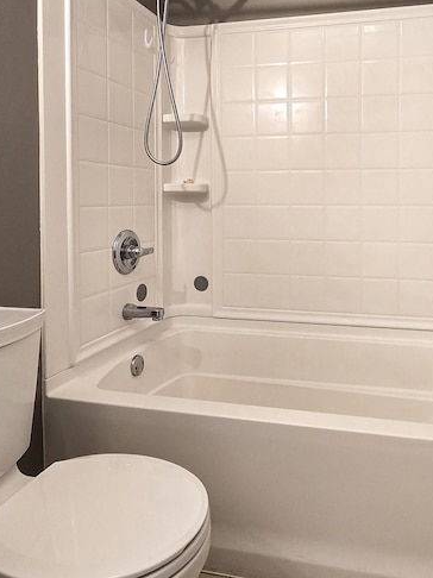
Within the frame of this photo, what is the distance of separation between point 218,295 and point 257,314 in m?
0.20

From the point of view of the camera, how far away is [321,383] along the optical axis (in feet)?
7.34

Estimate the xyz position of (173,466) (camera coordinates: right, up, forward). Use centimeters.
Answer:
(-10, -39, 126)

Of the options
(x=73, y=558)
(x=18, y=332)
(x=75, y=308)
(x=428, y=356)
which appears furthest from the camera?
(x=428, y=356)

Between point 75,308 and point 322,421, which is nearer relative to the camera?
point 322,421

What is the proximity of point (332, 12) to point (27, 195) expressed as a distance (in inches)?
58.6

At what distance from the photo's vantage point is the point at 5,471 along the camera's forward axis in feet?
4.31

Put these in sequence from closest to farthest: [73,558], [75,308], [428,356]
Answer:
[73,558], [75,308], [428,356]

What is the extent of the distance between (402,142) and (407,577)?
4.91 ft

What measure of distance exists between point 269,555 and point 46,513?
726 millimetres

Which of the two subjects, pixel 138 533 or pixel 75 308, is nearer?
pixel 138 533

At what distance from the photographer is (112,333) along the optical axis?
6.44 ft

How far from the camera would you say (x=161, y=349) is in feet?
7.30

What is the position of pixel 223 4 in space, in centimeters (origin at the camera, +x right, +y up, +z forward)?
(3, 128, 220)

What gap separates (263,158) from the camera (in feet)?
7.41

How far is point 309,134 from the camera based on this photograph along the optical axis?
2.19 meters

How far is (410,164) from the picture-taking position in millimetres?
2089

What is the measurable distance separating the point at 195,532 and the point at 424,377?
1.37m

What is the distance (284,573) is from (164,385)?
84cm

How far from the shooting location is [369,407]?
83.5 inches

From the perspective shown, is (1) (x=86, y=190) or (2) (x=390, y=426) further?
(1) (x=86, y=190)

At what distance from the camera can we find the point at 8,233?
1.46 metres

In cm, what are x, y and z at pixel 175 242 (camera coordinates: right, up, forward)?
(-19, 23, 244)
